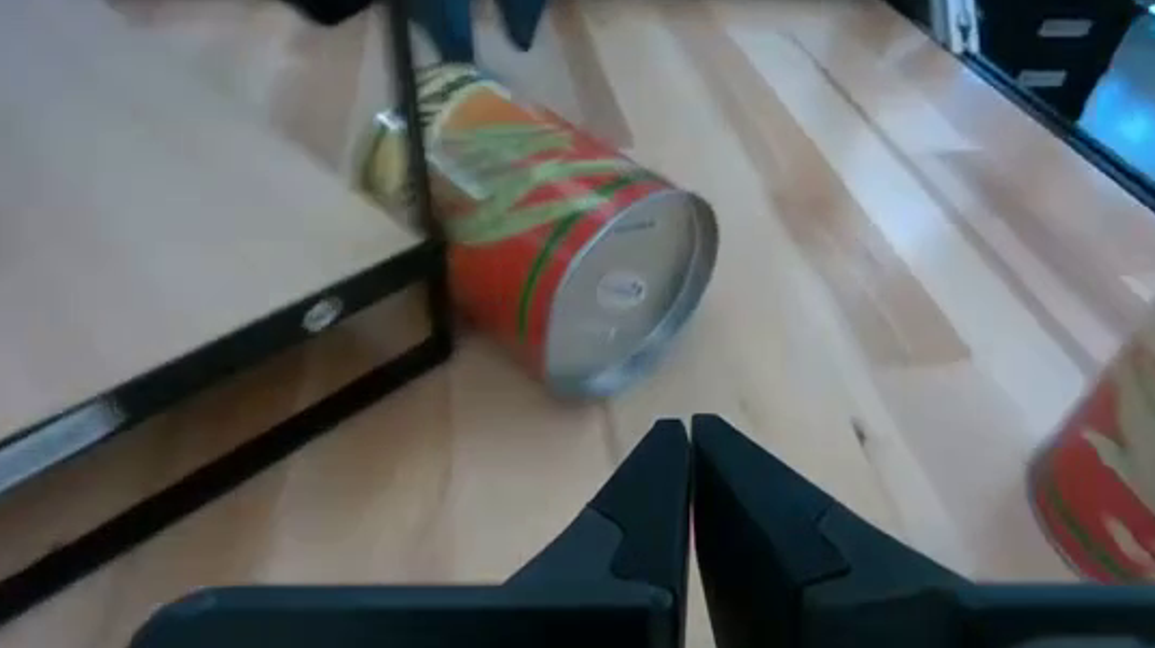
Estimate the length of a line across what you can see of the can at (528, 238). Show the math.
Actual size ≈ 6.2 cm
Endpoints: (479, 325), (587, 137)
Size in the image = √((587 − 479)² + (325 − 137)²) = 217 px
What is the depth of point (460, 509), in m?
0.185
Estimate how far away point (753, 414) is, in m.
0.216
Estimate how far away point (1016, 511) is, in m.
0.198
